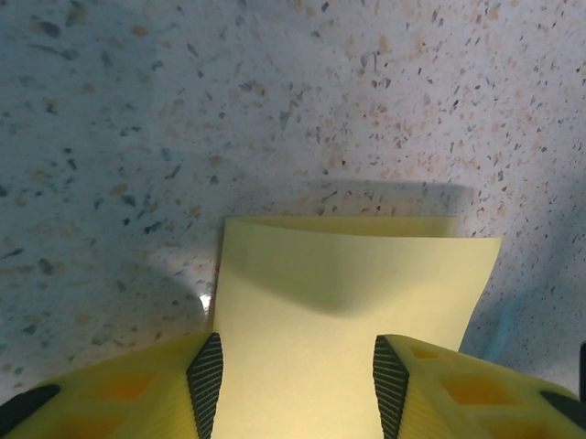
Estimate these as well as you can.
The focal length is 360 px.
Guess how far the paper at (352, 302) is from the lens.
11.6 cm
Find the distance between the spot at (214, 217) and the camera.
8.8 cm
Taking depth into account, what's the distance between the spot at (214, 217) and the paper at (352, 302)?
5.5 cm
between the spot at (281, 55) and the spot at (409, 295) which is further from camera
the spot at (409, 295)
